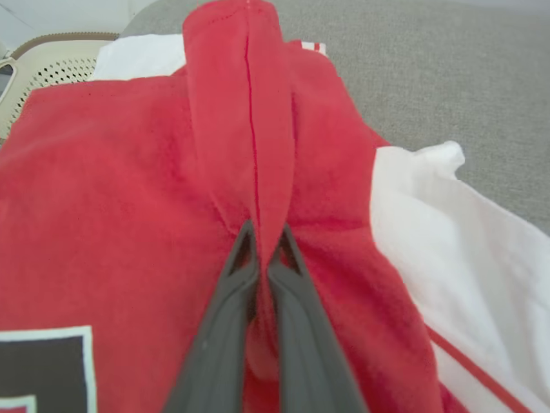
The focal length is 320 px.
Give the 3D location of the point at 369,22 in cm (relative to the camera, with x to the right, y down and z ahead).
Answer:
(6.6, -12.9, 21.9)

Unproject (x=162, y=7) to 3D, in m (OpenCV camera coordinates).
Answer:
(-0.099, -0.176, 0.264)

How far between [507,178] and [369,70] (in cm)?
9.7

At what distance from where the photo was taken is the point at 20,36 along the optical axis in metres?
0.443

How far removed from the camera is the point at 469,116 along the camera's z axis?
7.01 inches

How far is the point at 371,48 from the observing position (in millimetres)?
206

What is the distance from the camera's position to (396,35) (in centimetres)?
21.2

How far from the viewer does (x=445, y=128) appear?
174mm

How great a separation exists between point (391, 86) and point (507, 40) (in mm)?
100

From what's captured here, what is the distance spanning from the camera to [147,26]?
249mm

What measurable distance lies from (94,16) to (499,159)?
19.19 inches

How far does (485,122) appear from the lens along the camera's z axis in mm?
176

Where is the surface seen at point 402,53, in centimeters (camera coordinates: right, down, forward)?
(8.2, -9.8, 20.3)

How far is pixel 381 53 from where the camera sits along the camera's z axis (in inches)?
8.02

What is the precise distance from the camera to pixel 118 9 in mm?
385
